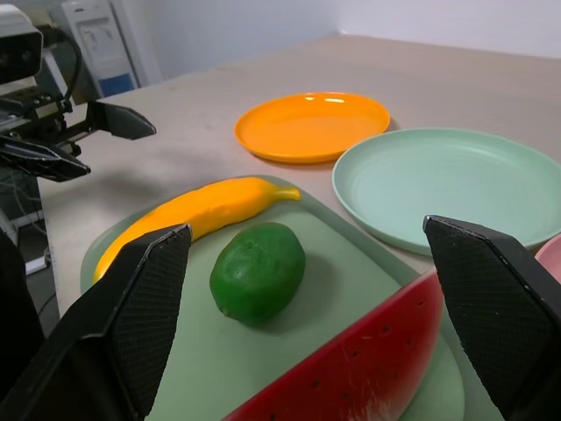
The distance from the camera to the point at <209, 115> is 55.7 cm.
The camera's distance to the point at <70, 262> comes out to 30.4 cm.
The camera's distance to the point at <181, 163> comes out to 43.0 cm.
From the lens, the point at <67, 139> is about 29.4 cm away.
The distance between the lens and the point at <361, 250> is 25.9 cm.
